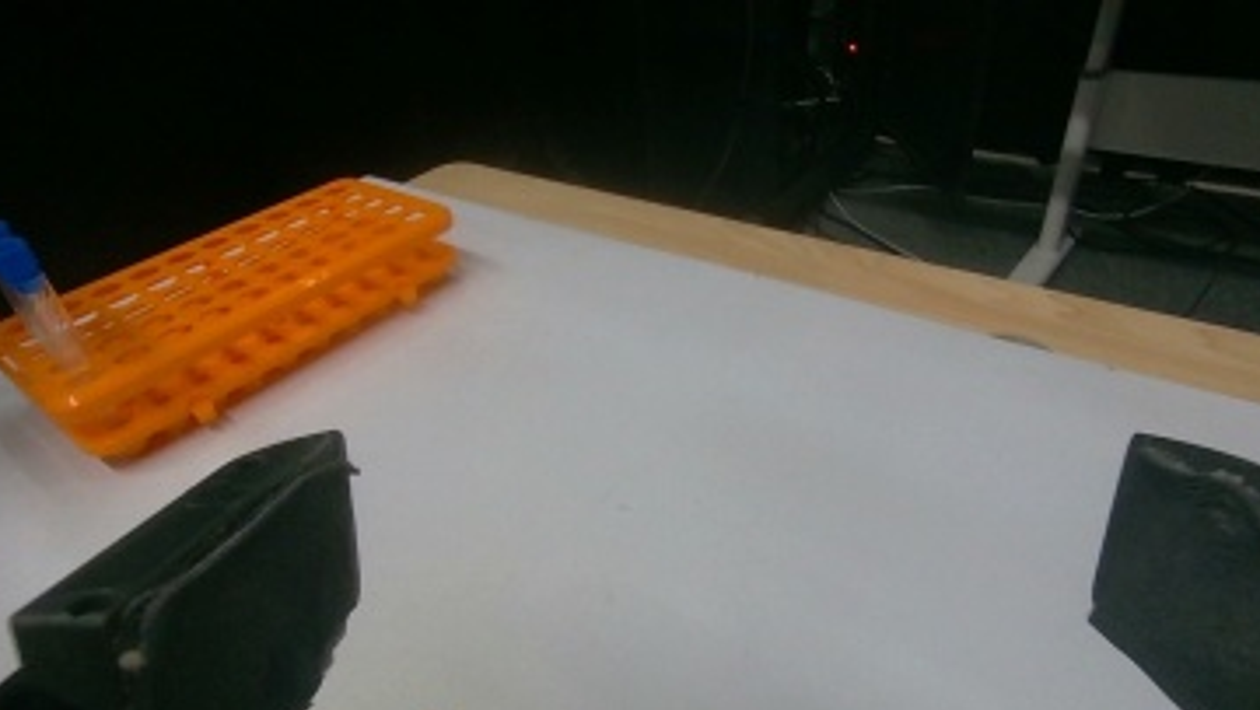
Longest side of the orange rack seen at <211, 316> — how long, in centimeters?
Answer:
23.6 cm or so.
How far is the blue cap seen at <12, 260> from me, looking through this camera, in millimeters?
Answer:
321 mm.
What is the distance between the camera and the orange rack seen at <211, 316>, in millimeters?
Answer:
The depth is 405 mm.
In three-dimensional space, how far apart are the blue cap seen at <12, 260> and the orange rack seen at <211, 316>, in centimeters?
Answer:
approx 9.3 cm
